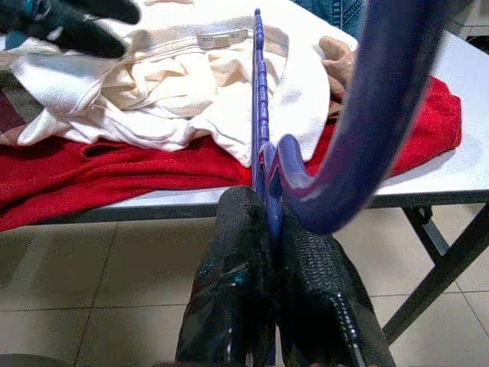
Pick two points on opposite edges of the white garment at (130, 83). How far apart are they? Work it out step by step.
Real span: about 21.7 cm
Edge pixels: (21, 83), (328, 83)
Span in the image = 328 - 21 = 307 px
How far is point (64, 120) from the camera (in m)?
0.24
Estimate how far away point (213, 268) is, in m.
0.06
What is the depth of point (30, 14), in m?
0.18
